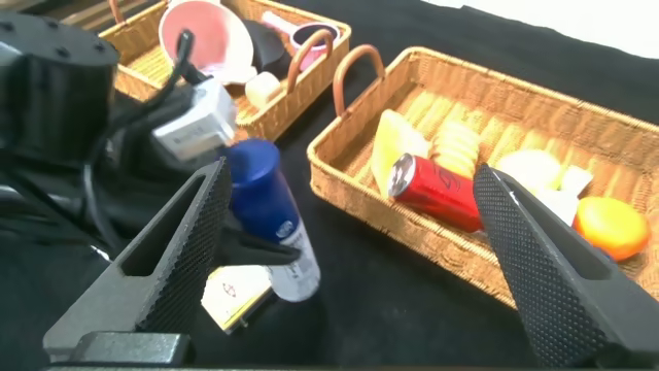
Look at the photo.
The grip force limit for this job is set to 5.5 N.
<question>Along the viewing direction, how far away is the small yellow card box at <232, 294> (metres)?</question>
<answer>0.366</answer>
<question>Distance of the blue-capped bottle at <270, 223> from camera < 0.2 m?</question>
<answer>no</answer>
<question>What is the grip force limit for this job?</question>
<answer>The grip force limit is 5.5 N.</answer>
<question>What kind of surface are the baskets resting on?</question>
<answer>They are resting on a black, cloth-like surface.</answer>
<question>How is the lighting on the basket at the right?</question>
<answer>It is brightly lit, with some of the pale items inside looking washed out.</answer>
<question>distance the red can at <443, 190> and the blue-capped bottle at <270, 223>
Use metres.</question>
<answer>0.190</answer>
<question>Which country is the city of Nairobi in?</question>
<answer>Kenya</answer>
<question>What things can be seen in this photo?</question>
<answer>There are two wicker baskets holding various items, a red can, an orange fruit, a blue and white bottle, a small yellow and white box, and black gripper parts.</answer>
